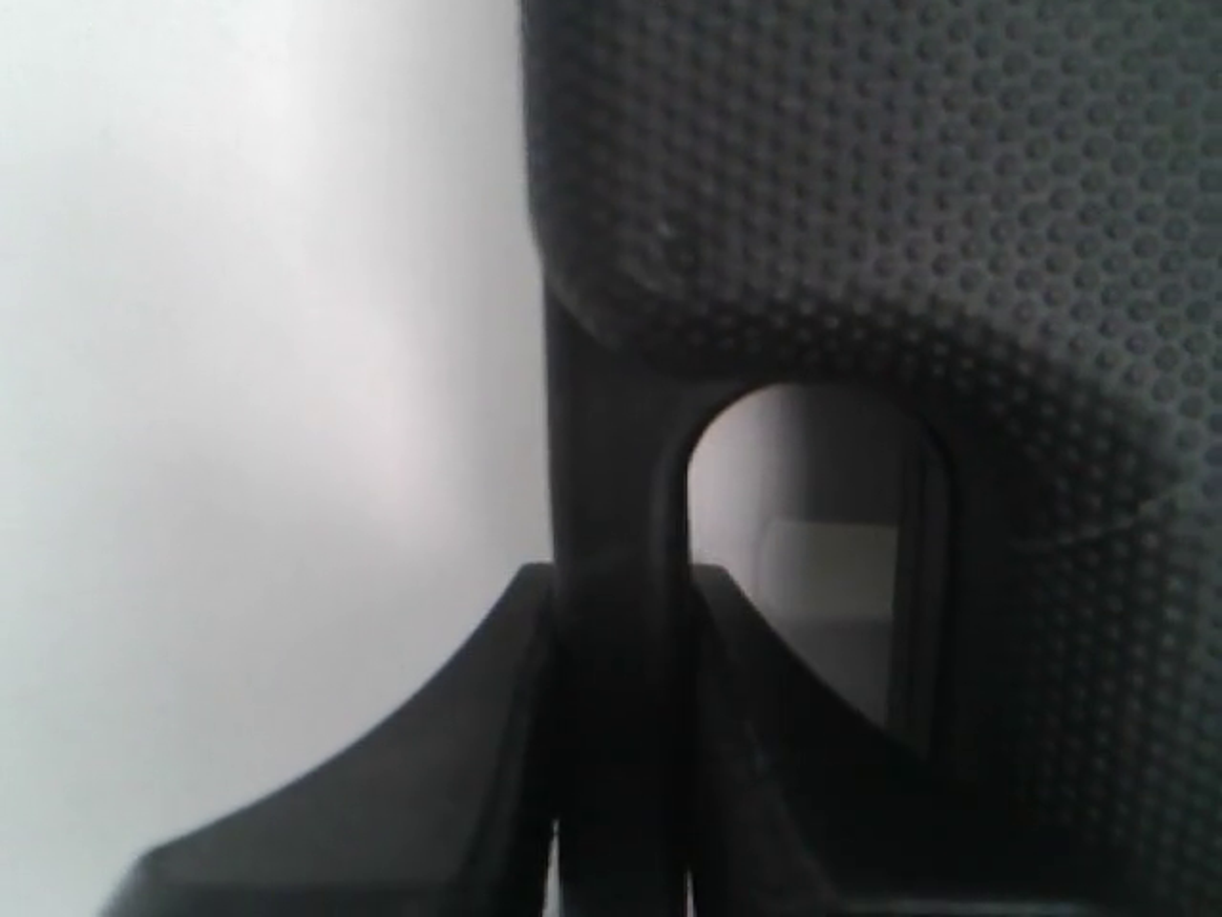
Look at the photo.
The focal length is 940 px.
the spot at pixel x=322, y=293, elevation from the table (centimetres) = 0.0
